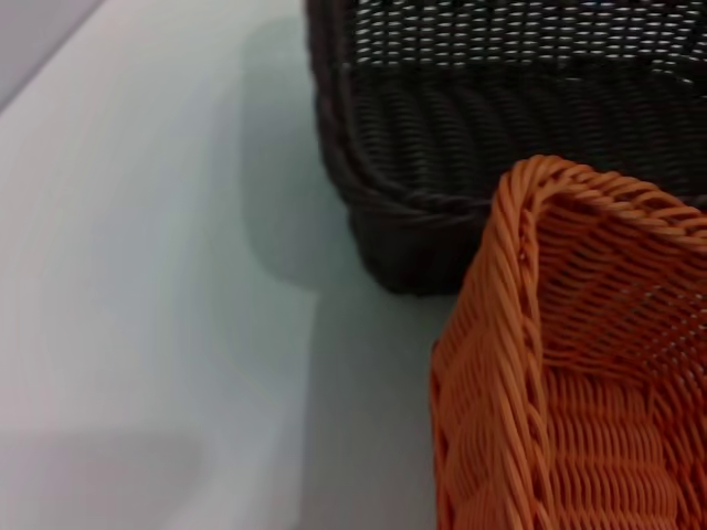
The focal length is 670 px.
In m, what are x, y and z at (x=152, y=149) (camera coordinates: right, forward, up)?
(-0.132, 0.462, 0.081)

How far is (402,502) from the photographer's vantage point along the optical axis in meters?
0.351

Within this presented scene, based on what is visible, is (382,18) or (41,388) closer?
(41,388)

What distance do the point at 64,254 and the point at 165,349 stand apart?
3.40 inches

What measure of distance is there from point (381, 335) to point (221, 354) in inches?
3.74

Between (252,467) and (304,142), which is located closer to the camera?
(252,467)

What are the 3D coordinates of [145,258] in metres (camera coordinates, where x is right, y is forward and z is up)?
(-0.123, 0.413, 0.006)

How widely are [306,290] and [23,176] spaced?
0.193 meters

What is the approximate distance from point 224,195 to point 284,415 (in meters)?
0.159

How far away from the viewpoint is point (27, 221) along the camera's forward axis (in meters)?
0.410

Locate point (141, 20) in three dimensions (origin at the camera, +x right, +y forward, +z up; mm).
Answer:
(-160, 532, 194)

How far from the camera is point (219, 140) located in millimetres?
475

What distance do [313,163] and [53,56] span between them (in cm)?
21.2

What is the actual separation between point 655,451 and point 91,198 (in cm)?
36.4

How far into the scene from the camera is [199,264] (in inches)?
16.42

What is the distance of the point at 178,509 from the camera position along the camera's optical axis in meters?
0.337

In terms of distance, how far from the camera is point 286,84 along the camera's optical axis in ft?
1.678

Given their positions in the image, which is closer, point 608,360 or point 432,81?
point 608,360

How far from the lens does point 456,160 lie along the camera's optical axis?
18.24 inches

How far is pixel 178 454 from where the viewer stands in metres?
0.352

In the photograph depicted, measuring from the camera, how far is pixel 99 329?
1.251 feet
